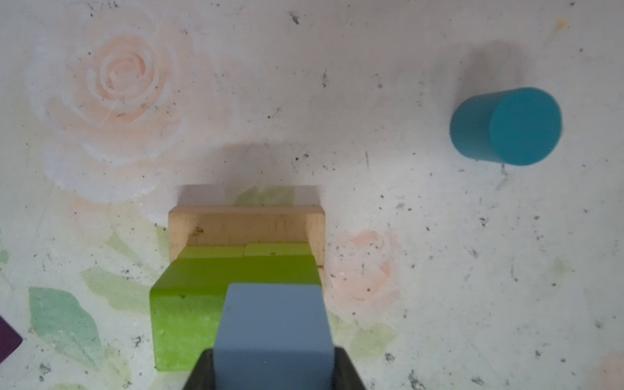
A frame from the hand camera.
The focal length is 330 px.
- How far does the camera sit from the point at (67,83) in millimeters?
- ~148 millimetres
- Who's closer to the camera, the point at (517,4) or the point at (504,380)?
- the point at (517,4)
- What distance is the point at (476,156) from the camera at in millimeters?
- ~166 millimetres
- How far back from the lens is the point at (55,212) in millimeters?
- ~157 millimetres
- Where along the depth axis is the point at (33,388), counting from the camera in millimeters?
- ~172 millimetres
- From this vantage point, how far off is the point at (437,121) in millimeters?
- ~171 millimetres
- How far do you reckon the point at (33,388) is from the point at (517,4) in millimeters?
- ~314 millimetres
